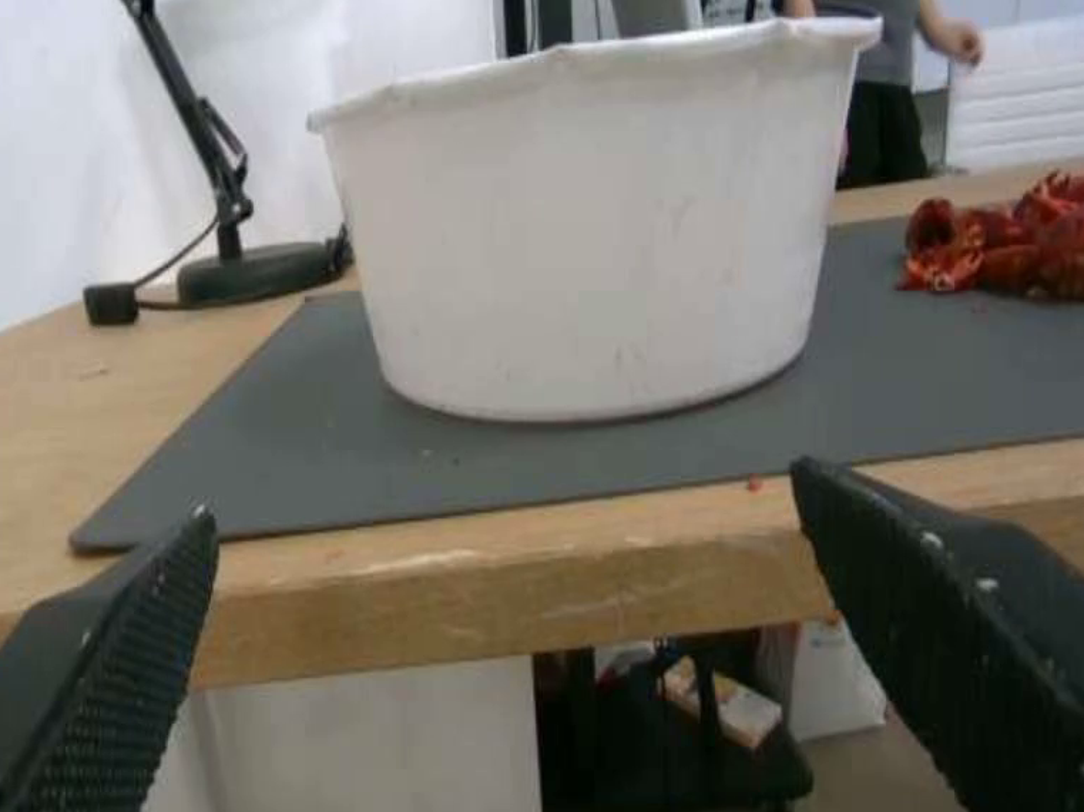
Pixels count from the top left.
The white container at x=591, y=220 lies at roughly 0.223 metres from the camera.
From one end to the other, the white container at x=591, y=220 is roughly 0.175 metres.
